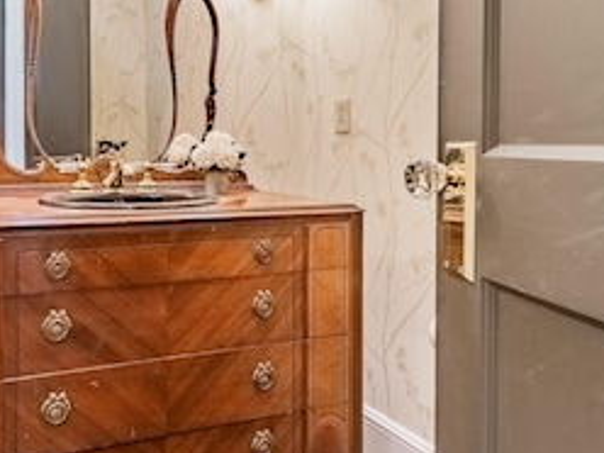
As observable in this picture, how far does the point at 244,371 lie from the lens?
1416mm

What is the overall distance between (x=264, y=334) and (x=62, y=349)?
48 centimetres

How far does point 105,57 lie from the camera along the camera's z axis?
5.36ft

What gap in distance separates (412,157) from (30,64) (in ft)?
3.61

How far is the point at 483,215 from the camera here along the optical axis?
2.34ft

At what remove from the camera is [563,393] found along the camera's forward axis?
2.18 feet

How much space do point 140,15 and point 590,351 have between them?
1.50 meters

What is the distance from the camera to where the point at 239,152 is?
1.68 meters

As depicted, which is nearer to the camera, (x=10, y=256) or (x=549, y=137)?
(x=549, y=137)

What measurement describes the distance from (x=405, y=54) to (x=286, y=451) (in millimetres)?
1074

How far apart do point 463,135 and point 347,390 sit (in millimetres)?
1005

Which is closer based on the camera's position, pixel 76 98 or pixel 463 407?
pixel 463 407

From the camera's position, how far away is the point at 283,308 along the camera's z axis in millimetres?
1459

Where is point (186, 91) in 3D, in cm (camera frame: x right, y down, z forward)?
(-38, -44, 183)

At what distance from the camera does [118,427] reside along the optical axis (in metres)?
1.24

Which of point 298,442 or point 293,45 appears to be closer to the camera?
point 298,442

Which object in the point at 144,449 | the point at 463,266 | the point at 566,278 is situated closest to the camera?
the point at 566,278

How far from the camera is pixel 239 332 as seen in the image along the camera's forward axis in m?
1.39

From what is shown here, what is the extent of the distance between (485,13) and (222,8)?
137 centimetres

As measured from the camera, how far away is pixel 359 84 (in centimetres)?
184

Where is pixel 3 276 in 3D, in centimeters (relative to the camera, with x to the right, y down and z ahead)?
(-58, 10, 105)

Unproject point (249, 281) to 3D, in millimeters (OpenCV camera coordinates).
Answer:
(-139, 121, 1395)

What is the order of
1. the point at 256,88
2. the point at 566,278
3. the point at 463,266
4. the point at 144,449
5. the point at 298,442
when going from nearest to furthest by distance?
1. the point at 566,278
2. the point at 463,266
3. the point at 144,449
4. the point at 298,442
5. the point at 256,88
